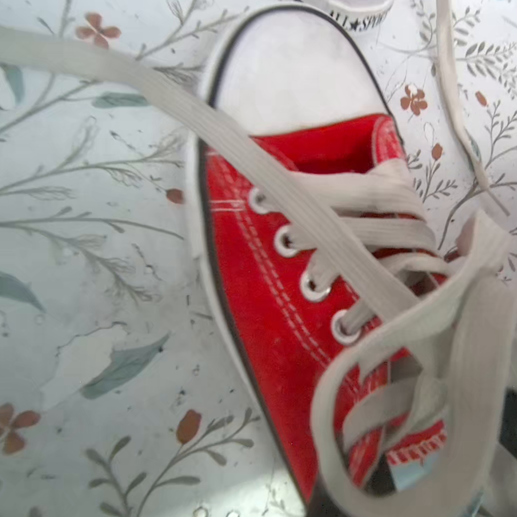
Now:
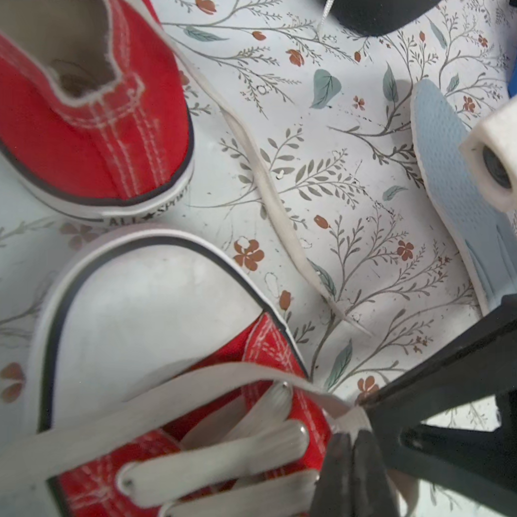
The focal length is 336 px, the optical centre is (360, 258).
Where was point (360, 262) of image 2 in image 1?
[509, 149]
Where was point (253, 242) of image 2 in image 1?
[420, 92]
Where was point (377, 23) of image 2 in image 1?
out of view
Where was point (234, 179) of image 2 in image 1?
[415, 33]
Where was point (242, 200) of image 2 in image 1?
[418, 53]
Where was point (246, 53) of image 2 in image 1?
out of view
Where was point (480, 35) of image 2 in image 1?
out of view
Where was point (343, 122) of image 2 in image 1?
out of view
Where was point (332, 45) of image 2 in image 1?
out of view
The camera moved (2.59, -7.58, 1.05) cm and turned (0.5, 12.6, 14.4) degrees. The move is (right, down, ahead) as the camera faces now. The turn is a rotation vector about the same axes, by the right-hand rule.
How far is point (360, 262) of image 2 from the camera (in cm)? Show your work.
Match in image 1: (509, 149)
Lens distortion: small, but non-square pixels can throw off triangulation
Estimated depth ≈ 20.4 cm
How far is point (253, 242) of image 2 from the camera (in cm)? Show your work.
Match in image 1: (420, 92)
Lens distortion: small, but non-square pixels can throw off triangulation
Estimated depth ≈ 17.3 cm
